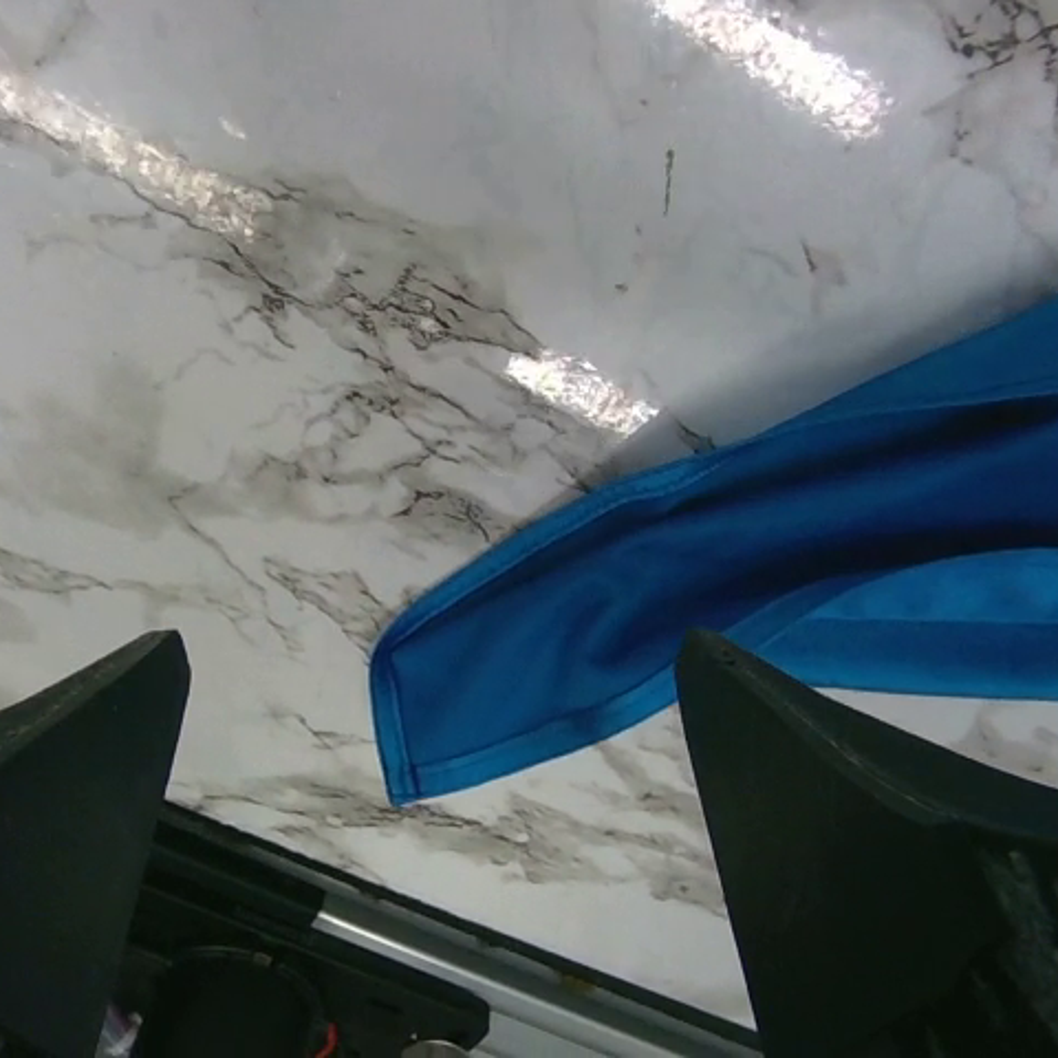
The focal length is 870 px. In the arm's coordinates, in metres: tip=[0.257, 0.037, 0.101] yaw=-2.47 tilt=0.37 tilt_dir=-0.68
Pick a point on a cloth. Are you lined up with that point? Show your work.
Cloth: pixel (944, 530)
Going straight down, the gripper lands at: (466, 441)
Gap right in the picture ≈ 0.121 m
Gap up in the picture ≈ -0.015 m
Picture right, in the arm's axes = (cos(yaw), sin(yaw)) = (cos(-2.47), sin(-2.47)) = (-0.783, -0.622)
Picture up, in the arm's axes = (-sin(yaw), cos(yaw)) = (0.622, -0.783)
Move = gap right × picture right + gap up × picture up = 0.121 × (-0.783, -0.622) + (-0.015) × (0.622, -0.783) = (-0.104, -0.064) m
Goal = tip + move = (0.257, 0.037) + (-0.104, -0.064) = (0.153, -0.027) m
Length of the move = √((-0.104)² + (-0.064)²) = 0.122 m
Lined up (within 0.02 m)? 0.122 ≥ 0.02, so no
